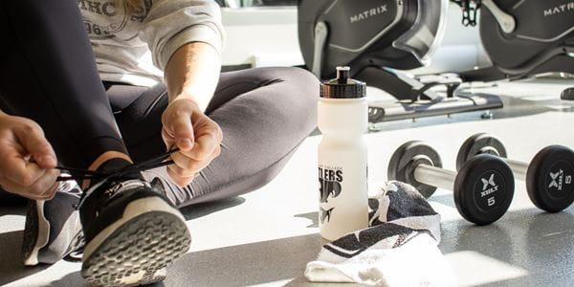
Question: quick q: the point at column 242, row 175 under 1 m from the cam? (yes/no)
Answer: No

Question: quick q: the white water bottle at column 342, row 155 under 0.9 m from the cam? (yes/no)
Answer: No

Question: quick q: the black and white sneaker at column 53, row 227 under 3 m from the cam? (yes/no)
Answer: Yes

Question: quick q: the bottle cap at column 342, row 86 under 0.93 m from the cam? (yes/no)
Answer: No

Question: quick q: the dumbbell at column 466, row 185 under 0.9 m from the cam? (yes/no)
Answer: No

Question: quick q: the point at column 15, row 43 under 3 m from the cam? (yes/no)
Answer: Yes

